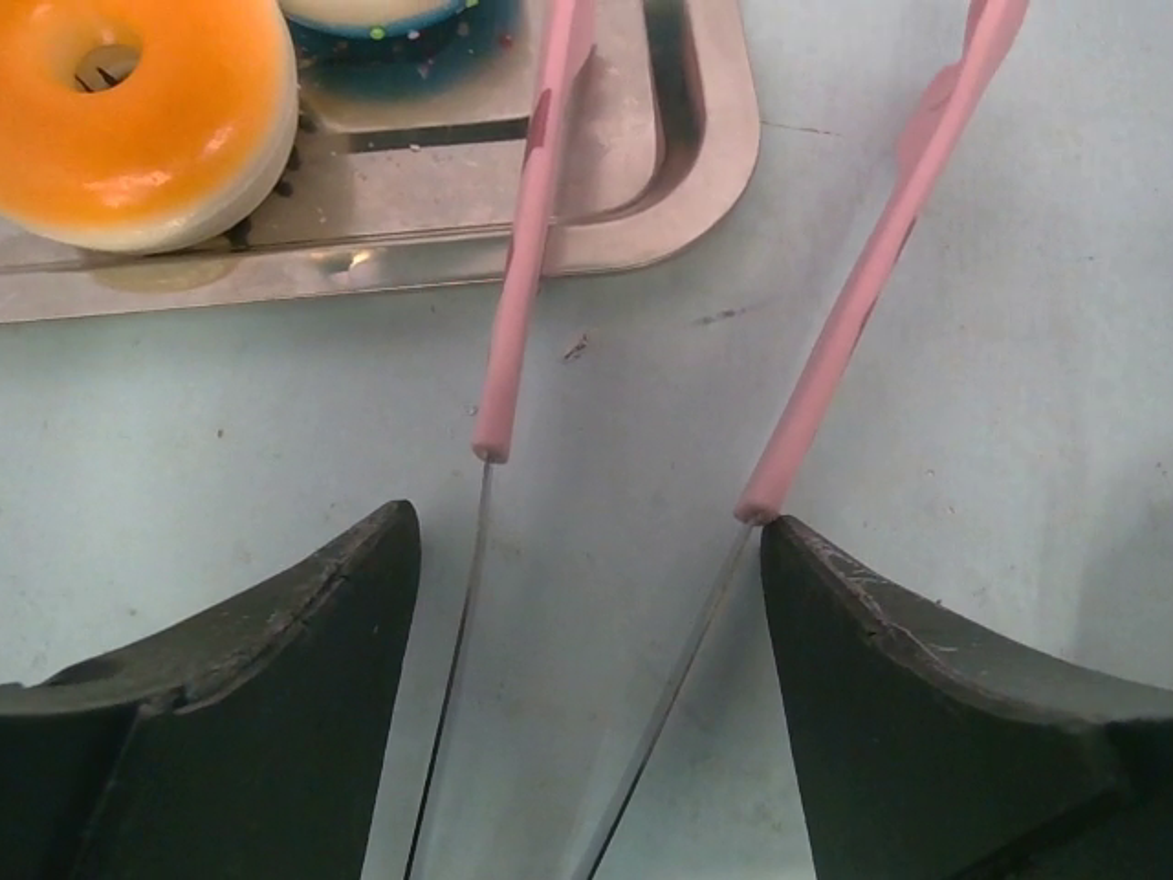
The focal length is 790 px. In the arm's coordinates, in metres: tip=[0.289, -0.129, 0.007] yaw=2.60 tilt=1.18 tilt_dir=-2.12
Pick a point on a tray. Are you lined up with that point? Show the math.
Tray: pixel (383, 219)
Going straight down, the gripper lands at: (589, 539)
Offset right in the picture ≈ -0.045 m
Offset up in the picture ≈ 0.071 m
Picture right, in the arm's axes = (cos(yaw), sin(yaw)) = (cos(2.60), sin(2.60)) = (-0.857, 0.516)
Picture up, in the arm's axes = (-sin(yaw), cos(yaw)) = (-0.516, -0.857)
Move = offset right × picture right + offset up × picture up = -0.045 × (-0.857, 0.516) + 0.071 × (-0.516, -0.857) = (0.002, -0.084) m
Target = tip + move = (0.289, -0.129) + (0.002, -0.084) = (0.291, -0.213) m
Length of the move = √(0.002² + (-0.084)²) = 0.084 m
Lined up (within 0.02 m)? 0.084 ≥ 0.02, so no
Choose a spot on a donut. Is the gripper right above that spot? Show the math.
Donut: pixel (103, 109)
Going straight down, the gripper lands at: (589, 539)
Offset right in the picture ≈ -0.090 m
Offset up in the picture ≈ 0.074 m
Picture right, in the arm's axes = (cos(yaw), sin(yaw)) = (cos(2.60), sin(2.60)) = (-0.857, 0.516)
Picture up, in the arm's axes = (-sin(yaw), cos(yaw)) = (-0.516, -0.857)
Move = offset right × picture right + offset up × picture up = -0.090 × (-0.857, 0.516) + 0.074 × (-0.516, -0.857) = (0.039, -0.110) m
Target = tip + move = (0.289, -0.129) + (0.039, -0.110) = (0.328, -0.239) m
Length of the move = √(0.039² + (-0.110)²) = 0.117 m
Lined up (within 0.02 m)? 0.117 ≥ 0.02, so no
